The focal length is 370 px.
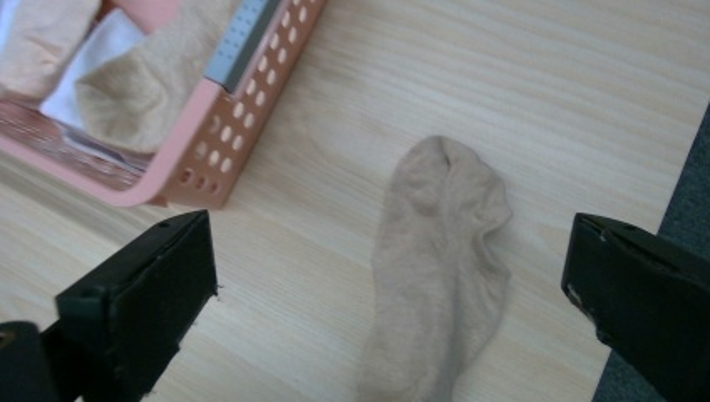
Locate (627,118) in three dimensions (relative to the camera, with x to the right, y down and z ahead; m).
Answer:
(0.160, -0.048, 0.212)

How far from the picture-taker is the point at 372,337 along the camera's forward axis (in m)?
0.209

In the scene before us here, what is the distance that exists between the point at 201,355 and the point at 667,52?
13.10 inches

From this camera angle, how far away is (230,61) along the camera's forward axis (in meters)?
0.156

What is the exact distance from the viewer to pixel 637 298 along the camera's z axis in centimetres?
6.9

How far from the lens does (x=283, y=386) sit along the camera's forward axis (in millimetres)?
211

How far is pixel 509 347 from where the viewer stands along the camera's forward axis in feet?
0.653

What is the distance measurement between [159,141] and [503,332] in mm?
224

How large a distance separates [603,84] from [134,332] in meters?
0.260

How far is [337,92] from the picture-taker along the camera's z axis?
9.33 inches

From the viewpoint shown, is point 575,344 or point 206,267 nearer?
point 206,267

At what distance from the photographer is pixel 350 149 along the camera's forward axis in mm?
229

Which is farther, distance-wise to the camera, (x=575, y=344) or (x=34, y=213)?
(x=34, y=213)

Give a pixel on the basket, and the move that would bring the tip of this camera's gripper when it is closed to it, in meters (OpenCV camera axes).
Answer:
[213, 133], offset (-0.081, -0.041, 0.073)

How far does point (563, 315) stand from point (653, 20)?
0.609 feet

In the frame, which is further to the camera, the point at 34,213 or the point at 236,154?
the point at 34,213

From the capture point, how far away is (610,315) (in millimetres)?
76

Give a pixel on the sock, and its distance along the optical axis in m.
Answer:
[441, 268], 0.211 m

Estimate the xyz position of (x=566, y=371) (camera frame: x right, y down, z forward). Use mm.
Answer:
(114, 91, 194)
